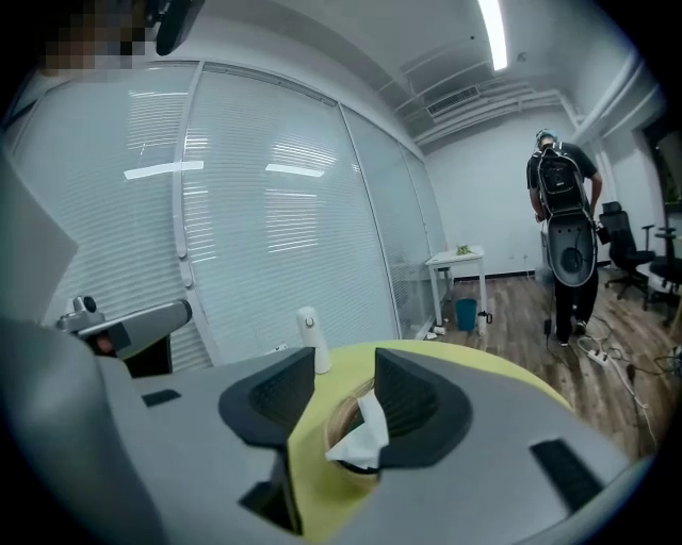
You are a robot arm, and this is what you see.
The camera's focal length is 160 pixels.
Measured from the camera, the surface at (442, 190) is 223.7cm away.
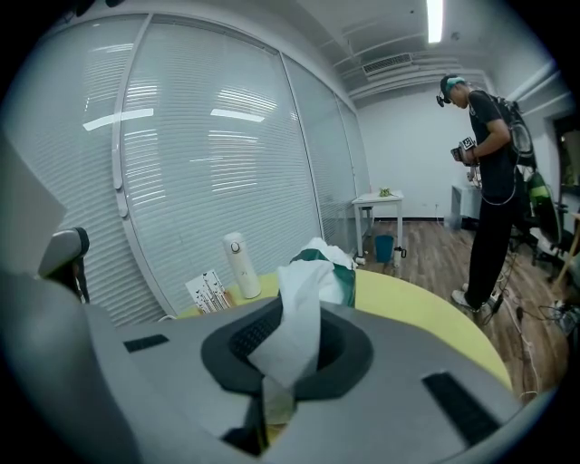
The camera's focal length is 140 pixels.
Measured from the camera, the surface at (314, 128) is 101.9cm away.
